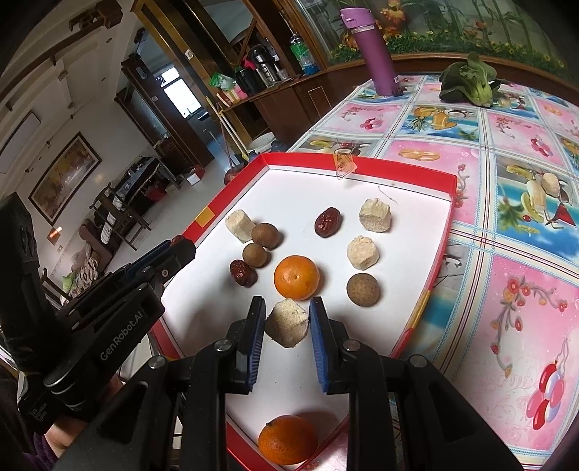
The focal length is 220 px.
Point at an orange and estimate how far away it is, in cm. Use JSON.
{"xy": [296, 277], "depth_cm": 15.0}
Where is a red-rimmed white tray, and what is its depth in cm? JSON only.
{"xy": [284, 190], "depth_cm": 26.7}
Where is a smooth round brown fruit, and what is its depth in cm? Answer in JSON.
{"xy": [362, 288], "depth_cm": 13.3}
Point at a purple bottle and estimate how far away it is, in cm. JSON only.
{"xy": [389, 79], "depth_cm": 33.5}
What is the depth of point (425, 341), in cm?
11.1
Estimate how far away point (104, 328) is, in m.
0.065
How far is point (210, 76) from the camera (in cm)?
143.6
